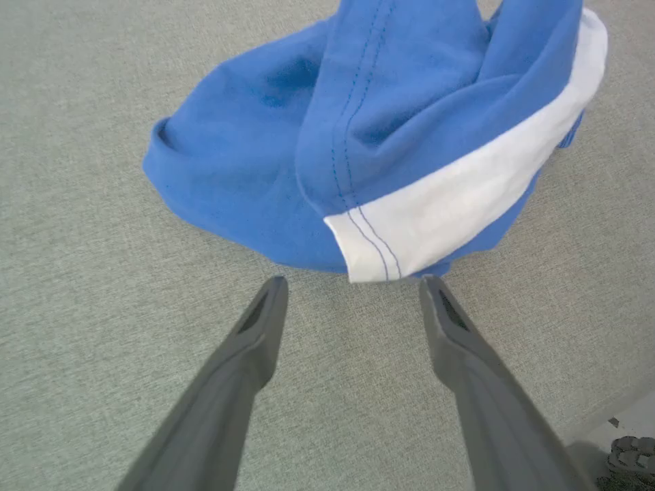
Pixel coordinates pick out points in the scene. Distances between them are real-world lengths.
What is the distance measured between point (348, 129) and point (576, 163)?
183 millimetres

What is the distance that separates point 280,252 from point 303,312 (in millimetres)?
45

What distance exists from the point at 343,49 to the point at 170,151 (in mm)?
81

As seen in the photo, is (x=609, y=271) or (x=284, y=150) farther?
(x=609, y=271)

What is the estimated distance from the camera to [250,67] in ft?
0.460

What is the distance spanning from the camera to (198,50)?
0.770 feet

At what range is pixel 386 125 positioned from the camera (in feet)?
0.359

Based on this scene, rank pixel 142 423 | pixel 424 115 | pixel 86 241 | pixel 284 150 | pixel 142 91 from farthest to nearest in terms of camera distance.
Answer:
pixel 142 91 → pixel 86 241 → pixel 142 423 → pixel 284 150 → pixel 424 115

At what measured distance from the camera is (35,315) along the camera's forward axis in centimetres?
17.2

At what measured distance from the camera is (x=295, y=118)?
14.0 centimetres

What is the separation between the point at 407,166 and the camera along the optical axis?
0.365 feet

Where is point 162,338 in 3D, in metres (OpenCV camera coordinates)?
(-0.077, 0.044, 0.169)

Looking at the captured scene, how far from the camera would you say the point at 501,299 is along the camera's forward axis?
17.7cm

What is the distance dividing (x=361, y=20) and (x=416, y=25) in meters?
0.020

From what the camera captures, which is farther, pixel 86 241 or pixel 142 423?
pixel 86 241

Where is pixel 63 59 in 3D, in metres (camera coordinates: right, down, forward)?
(-0.180, -0.127, 0.238)

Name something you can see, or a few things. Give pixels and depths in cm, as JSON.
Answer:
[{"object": "cushion cover", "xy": [68, 306], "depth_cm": 17.2}, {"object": "garment", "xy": [370, 136], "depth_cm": 10.8}]

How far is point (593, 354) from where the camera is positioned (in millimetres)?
172
